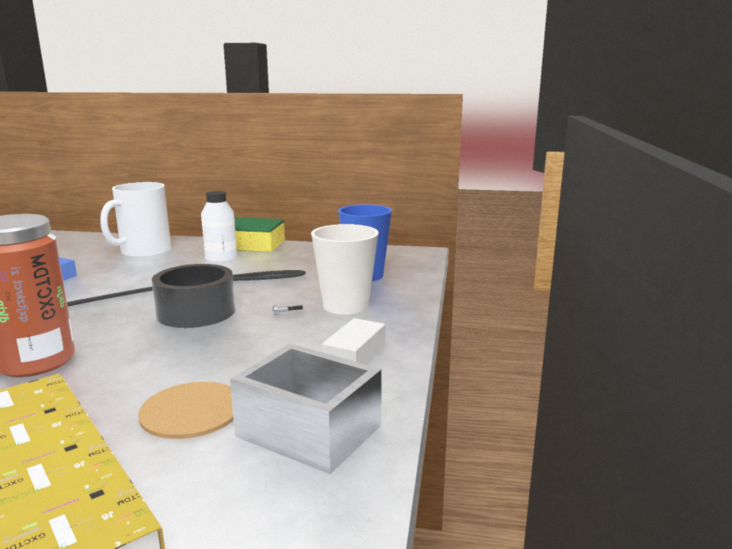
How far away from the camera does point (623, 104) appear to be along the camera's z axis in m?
4.72

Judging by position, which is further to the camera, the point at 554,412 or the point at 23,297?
the point at 554,412

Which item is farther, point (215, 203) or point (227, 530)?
point (215, 203)

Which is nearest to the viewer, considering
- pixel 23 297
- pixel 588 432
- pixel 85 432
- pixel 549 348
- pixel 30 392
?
pixel 85 432

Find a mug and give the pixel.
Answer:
(139, 219)

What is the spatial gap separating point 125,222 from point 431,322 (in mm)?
533

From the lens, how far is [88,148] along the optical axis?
45.34 inches

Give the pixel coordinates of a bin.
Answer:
(303, 417)

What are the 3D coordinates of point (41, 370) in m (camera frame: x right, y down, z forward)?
(-0.315, 0.094, 0.582)

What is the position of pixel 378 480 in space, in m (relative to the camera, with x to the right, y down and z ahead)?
(0.009, 0.149, 0.435)

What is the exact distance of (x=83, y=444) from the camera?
435mm

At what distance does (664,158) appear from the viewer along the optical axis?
1.560 feet

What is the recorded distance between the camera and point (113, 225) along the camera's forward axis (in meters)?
1.20

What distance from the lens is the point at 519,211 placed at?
4.23 metres

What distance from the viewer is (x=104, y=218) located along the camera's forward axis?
91.6 centimetres

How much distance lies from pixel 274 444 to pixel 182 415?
9.6 cm

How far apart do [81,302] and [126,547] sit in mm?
487

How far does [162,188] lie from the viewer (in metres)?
0.96

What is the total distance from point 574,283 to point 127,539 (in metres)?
0.63
